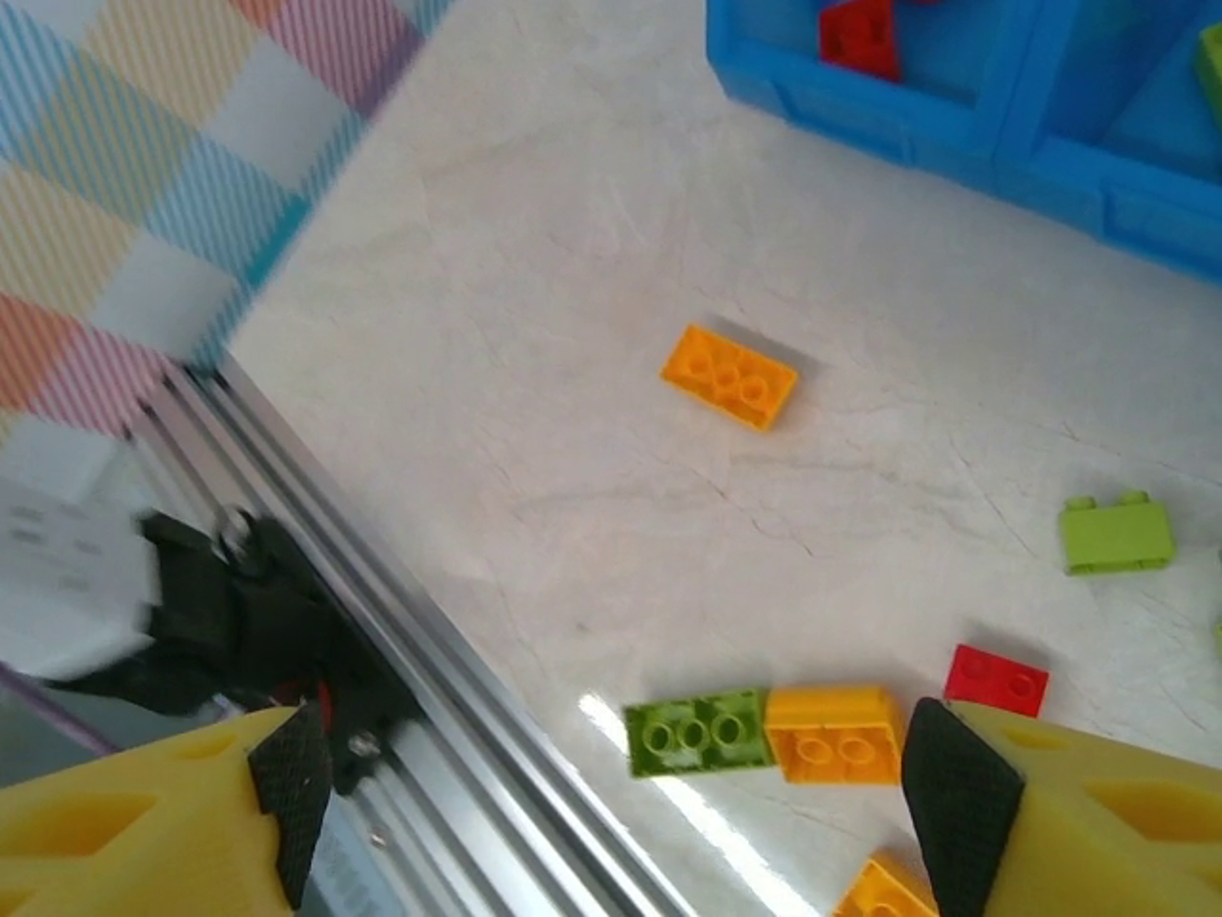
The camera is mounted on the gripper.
the orange brick at 730,375 width (inches) = 1.3
the orange brick at 730,375 or the red brick at 995,681 farther away = orange brick
which farther the green brick at 703,730 vs the aluminium rail = aluminium rail
straight-line distance the green brick at 703,730 to the orange brick at 730,375 (inches) = 6.4
